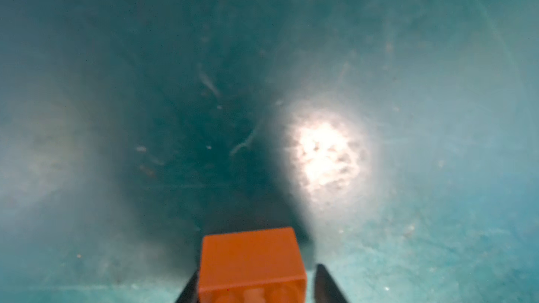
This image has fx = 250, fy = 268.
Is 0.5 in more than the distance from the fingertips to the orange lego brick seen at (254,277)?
Nope.

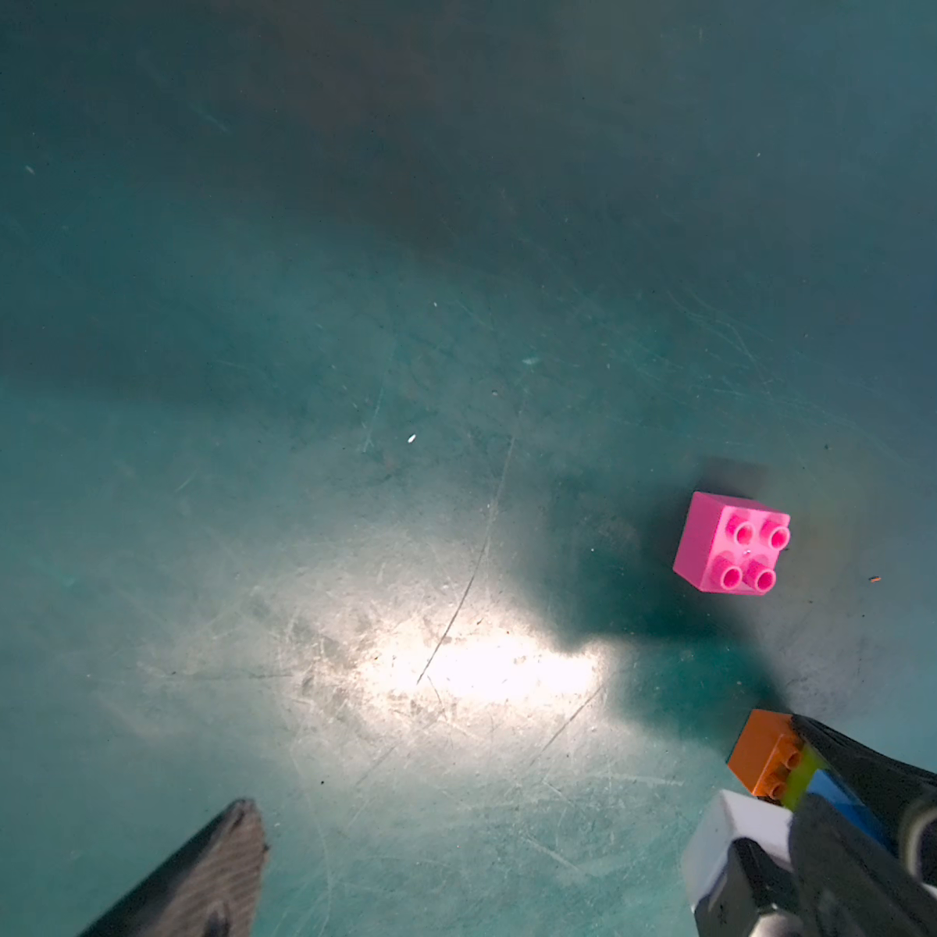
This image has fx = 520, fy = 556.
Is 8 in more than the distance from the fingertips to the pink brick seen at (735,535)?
Yep.

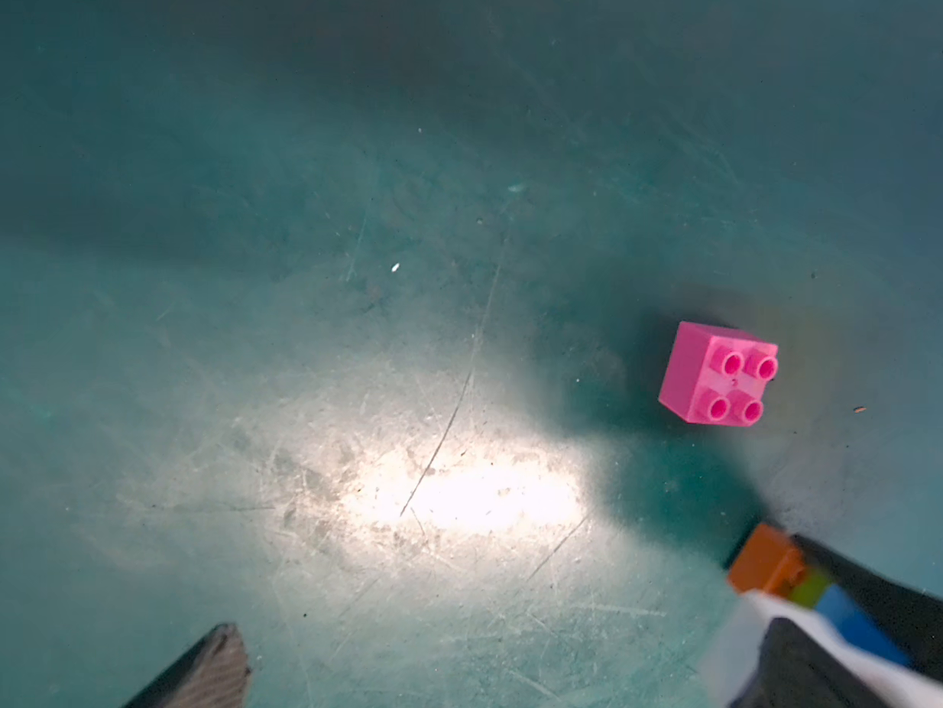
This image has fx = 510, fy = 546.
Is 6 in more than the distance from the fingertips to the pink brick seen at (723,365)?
Yep.

